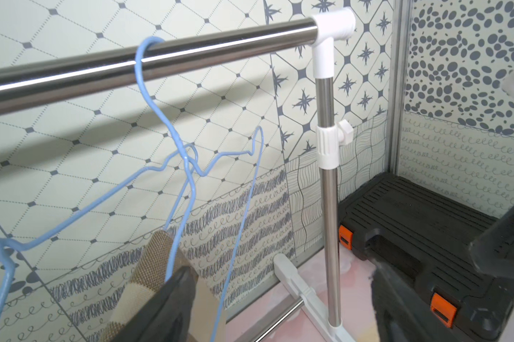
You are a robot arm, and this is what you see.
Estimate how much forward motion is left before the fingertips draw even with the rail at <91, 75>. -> To be level with the rail at <91, 75>, the gripper must still advance 83 mm.
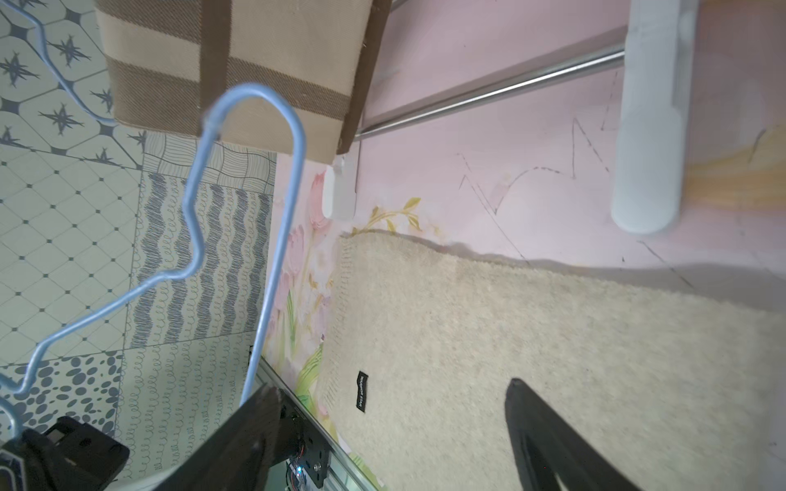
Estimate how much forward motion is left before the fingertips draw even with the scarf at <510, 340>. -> To be level with the scarf at <510, 340>, the gripper must still advance 122 mm.
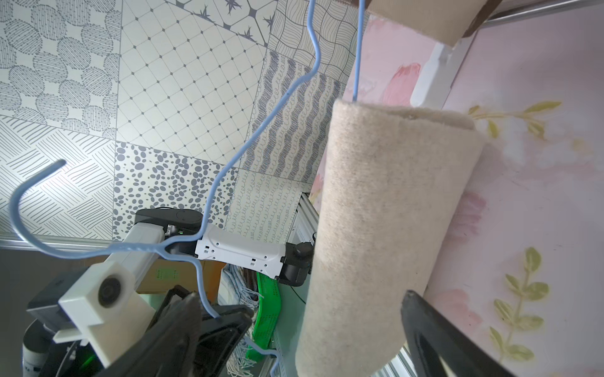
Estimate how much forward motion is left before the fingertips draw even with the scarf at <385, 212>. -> To be level with the scarf at <385, 212>, the gripper must still advance 86 mm.
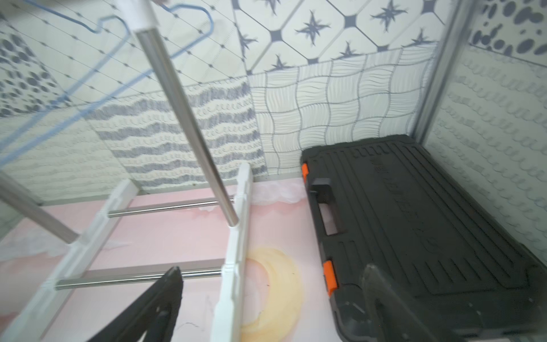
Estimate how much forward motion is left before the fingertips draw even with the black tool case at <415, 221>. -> To be level with the black tool case at <415, 221>, the gripper must still advance 188 mm.
